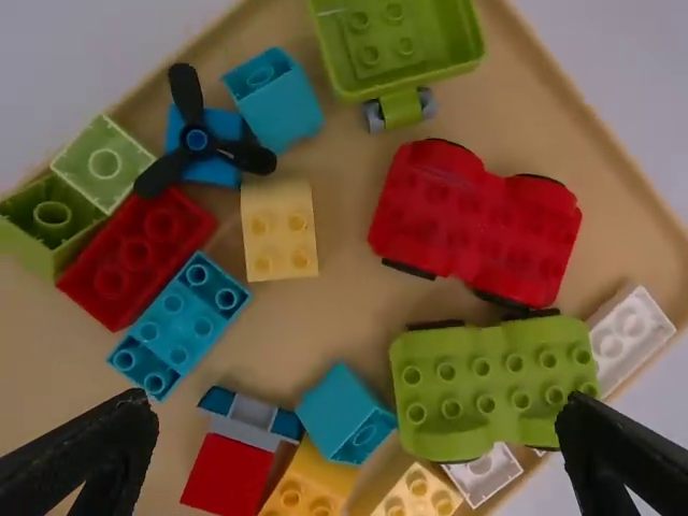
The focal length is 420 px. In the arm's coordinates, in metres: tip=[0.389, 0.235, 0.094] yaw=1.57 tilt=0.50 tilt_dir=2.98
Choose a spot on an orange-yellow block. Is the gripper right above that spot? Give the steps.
Orange-yellow block: at (313, 482)
Going straight down, the gripper lands at: (334, 337)
Offset right in the picture ≈ -0.011 m
Offset up in the picture ≈ -0.064 m
Picture right, in the arm's axes = (cos(yaw), sin(yaw)) = (cos(1.57), sin(1.57)) = (0.001, 1.000)
Picture up, in the arm's axes = (-sin(yaw), cos(yaw)) = (-1.000, 0.001)
Move = offset right * picture right + offset up * picture up = -0.011 * (0.001, 1.000) + (-0.064) * (-1.000, 0.001) = (0.064, -0.011) m
New position = tip + move = (0.389, 0.235) + (0.064, -0.011) = (0.453, 0.224) m
Length of the move = sqrt(0.064^2 + (-0.011)^2) = 0.065 m
Lined up (within 0.02 m)? 0.065 >= 0.02, so no
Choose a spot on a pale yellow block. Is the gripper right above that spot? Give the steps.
Pale yellow block: at (281, 230)
Going straight down, the gripper lands at: (334, 337)
Offset right in the picture ≈ -0.025 m
Offset up in the picture ≈ 0.052 m
Picture right, in the arm's axes = (cos(yaw), sin(yaw)) = (cos(1.57), sin(1.57)) = (0.001, 1.000)
Picture up, in the arm's axes = (-sin(yaw), cos(yaw)) = (-1.000, 0.001)
Move = offset right * picture right + offset up * picture up = -0.025 * (0.001, 1.000) + 0.052 * (-1.000, 0.001) = (-0.052, -0.025) m
New position = tip + move = (0.389, 0.235) + (-0.052, -0.025) = (0.337, 0.210) m
Length of the move = sqrt((-0.052)^2 + (-0.025)^2) = 0.058 m
Lined up (within 0.02 m)? 0.058 >= 0.02, so no
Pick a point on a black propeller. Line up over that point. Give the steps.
Black propeller: at (199, 151)
Going straight down, the gripper lands at: (334, 337)
Offset right in the picture ≈ -0.059 m
Offset up in the picture ≈ 0.085 m
Picture right, in the arm's axes = (cos(yaw), sin(yaw)) = (cos(1.57), sin(1.57)) = (0.001, 1.000)
Picture up, in the arm's axes = (-sin(yaw), cos(yaw)) = (-1.000, 0.001)
Move = offset right * picture right + offset up * picture up = -0.059 * (0.001, 1.000) + 0.085 * (-1.000, 0.001) = (-0.085, -0.059) m
New position = tip + move = (0.389, 0.235) + (-0.085, -0.059) = (0.304, 0.176) m
Length of the move = sqrt((-0.085)^2 + (-0.059)^2) = 0.103 m
Lined up before moving (within 0.02 m)? 0.103 >= 0.02, so no
